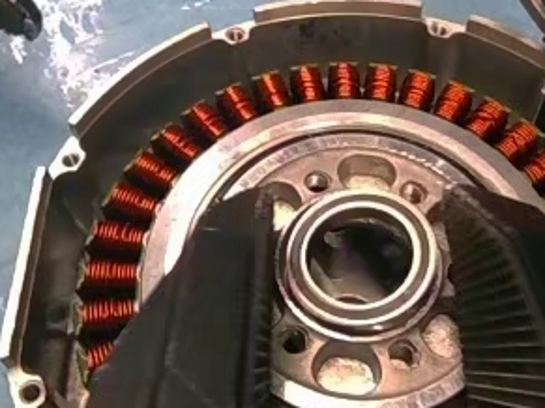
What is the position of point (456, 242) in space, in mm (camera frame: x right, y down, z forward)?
(24, 5, 95)

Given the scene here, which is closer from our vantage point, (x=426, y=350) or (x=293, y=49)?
(x=426, y=350)

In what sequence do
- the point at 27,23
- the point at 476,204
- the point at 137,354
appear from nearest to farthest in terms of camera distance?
the point at 137,354
the point at 476,204
the point at 27,23

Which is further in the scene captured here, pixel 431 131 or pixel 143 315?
pixel 431 131

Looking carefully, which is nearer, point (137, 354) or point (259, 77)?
point (137, 354)

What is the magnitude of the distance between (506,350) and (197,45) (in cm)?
7.3

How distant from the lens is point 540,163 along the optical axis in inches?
4.62

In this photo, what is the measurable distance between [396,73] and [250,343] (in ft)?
0.245

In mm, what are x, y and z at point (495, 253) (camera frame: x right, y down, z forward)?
(25, 5, 83)

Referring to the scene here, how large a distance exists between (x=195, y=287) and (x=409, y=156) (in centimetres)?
5.2

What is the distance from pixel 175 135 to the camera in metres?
0.121

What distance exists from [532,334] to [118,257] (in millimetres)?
62

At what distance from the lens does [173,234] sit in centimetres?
11.0

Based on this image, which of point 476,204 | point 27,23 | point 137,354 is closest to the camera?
point 137,354

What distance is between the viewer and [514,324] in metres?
0.076

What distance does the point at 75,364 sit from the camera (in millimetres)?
105

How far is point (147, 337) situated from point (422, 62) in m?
0.080

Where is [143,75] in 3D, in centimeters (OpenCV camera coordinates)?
(-2.1, -2.1, 12.0)

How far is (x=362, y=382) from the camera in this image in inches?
3.87

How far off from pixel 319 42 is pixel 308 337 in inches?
2.15

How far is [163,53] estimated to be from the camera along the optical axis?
0.121 meters

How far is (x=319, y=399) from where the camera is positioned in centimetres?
9.5

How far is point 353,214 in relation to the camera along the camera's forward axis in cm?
10.4
